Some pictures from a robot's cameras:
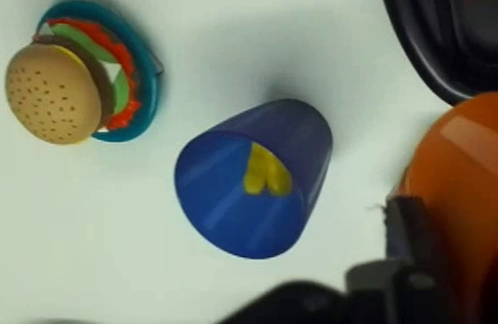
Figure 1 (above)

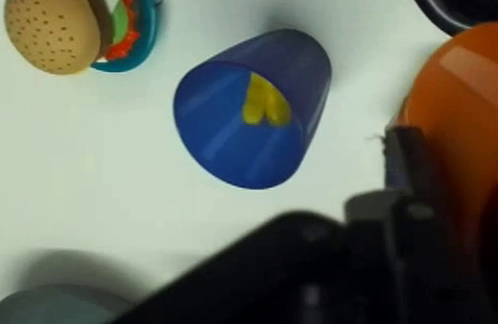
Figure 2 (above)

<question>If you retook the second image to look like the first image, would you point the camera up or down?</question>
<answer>up</answer>
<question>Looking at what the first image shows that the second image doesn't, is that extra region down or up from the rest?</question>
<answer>up</answer>
